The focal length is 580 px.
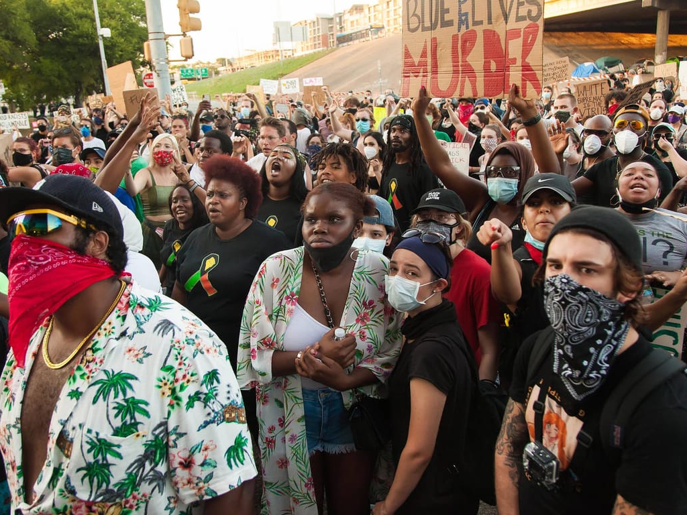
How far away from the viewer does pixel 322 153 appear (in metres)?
5.26

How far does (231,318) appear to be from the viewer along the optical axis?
3.52 meters

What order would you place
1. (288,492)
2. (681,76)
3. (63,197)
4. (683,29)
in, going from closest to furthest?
(63,197)
(288,492)
(681,76)
(683,29)

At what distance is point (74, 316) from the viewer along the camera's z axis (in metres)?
1.80

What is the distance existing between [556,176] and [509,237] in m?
0.59

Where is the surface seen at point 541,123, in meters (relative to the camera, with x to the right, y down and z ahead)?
(1.31, -0.89, 3.95)

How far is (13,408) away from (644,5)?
3950cm

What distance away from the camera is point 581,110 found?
8531 millimetres

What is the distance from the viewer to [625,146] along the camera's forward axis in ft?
16.6

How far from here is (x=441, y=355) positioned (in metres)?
2.50

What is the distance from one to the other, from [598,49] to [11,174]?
48.6 metres

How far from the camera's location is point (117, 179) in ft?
13.5

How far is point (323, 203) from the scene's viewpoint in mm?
3004

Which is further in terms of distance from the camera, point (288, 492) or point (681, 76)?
point (681, 76)

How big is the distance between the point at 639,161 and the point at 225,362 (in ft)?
11.2

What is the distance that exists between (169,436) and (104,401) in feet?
0.70

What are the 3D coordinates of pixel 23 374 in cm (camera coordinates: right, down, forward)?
(-106, 39, 189)

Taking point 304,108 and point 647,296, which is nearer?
point 647,296

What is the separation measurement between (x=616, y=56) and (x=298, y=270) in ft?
156

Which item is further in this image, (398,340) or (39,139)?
(39,139)

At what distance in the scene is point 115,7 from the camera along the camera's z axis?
47558 mm

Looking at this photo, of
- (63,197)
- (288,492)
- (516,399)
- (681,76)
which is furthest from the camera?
(681,76)

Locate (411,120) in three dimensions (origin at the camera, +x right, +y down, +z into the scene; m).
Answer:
(0.62, -1.25, 5.36)
